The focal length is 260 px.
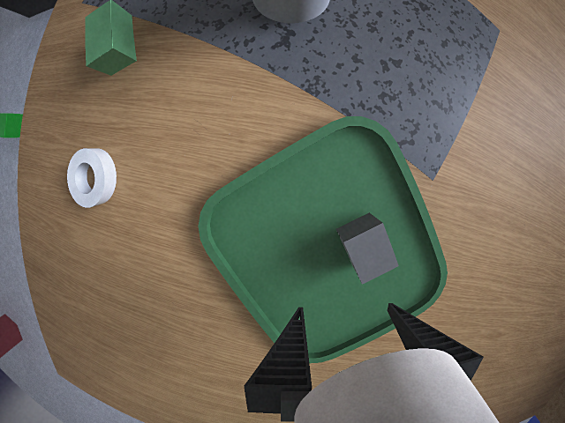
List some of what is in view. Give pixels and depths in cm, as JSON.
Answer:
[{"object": "tray", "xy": [302, 244], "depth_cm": 22.1}, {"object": "block", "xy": [367, 247], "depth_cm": 18.2}]

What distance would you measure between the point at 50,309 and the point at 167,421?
0.889ft

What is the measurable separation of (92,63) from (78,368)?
1.593 ft

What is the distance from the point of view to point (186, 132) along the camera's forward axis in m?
0.209

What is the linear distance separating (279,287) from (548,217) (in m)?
0.360

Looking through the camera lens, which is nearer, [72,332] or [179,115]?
[179,115]

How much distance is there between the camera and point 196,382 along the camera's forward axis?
10.69 inches

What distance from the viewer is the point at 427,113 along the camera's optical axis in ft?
0.638

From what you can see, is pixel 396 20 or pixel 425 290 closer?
pixel 396 20

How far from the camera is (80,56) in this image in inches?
7.58

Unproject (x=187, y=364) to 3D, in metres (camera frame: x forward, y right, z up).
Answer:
(0.264, -0.118, -0.191)

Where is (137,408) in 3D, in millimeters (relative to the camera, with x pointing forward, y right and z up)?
(303, -255, -346)

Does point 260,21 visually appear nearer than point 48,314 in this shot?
Yes

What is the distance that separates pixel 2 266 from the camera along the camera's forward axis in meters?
1.301

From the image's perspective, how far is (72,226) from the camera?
0.769 feet

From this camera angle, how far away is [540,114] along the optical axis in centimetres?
18.1

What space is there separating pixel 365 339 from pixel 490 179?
21.3 centimetres

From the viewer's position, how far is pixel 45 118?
0.208 metres
